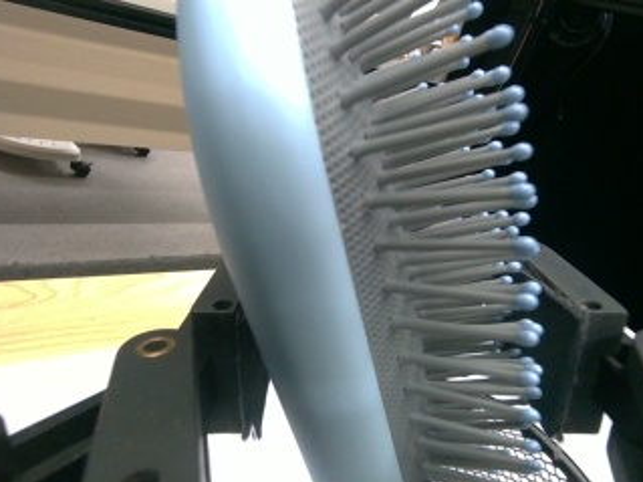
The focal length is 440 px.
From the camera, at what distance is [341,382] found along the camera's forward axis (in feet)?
0.21

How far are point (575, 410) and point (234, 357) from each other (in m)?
0.06

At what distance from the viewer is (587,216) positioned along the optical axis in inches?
46.53

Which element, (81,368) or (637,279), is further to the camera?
(637,279)

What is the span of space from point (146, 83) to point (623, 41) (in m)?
1.24

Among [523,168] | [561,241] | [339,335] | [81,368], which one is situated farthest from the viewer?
[523,168]

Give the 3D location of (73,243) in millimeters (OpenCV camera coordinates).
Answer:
(-726, 6, 1307)

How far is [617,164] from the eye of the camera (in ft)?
3.64

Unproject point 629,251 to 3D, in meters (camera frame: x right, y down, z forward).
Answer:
(0.795, 0.026, 1.087)

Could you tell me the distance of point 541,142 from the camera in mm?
1297

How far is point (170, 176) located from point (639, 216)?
1.63 metres

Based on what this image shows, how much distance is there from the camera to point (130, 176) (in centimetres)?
174.5

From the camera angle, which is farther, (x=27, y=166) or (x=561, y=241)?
(x=27, y=166)

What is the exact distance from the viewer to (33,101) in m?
1.07

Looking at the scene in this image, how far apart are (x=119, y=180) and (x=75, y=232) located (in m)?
0.40

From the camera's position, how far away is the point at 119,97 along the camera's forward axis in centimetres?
114.6

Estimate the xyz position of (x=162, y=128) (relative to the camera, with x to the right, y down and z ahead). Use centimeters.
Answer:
(-44.4, -31.6, 124.1)

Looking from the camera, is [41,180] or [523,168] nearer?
[523,168]

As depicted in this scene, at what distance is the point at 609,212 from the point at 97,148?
188.4 cm

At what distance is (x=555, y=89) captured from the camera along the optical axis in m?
1.23

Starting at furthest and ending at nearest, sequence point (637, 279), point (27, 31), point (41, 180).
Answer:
point (41, 180) → point (637, 279) → point (27, 31)

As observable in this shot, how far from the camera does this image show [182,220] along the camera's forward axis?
5.148ft

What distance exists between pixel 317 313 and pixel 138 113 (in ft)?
4.19
